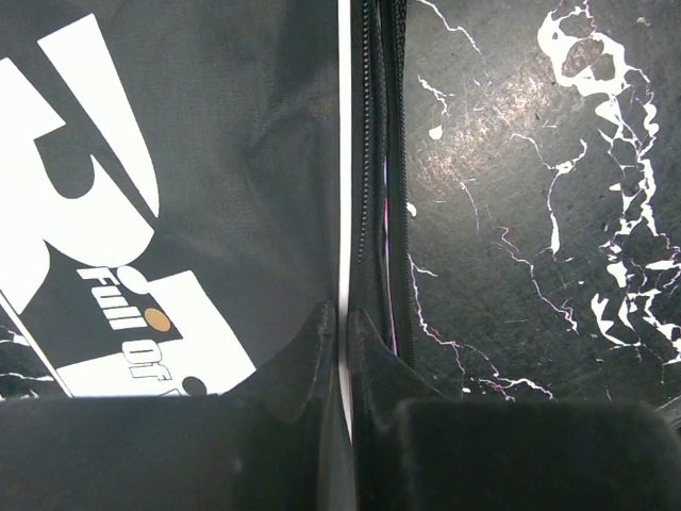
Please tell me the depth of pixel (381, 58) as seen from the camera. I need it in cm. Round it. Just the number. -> 17
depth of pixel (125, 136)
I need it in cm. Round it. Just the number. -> 18
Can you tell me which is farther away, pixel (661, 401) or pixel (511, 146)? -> pixel (661, 401)
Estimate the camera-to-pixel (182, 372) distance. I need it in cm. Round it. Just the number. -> 23
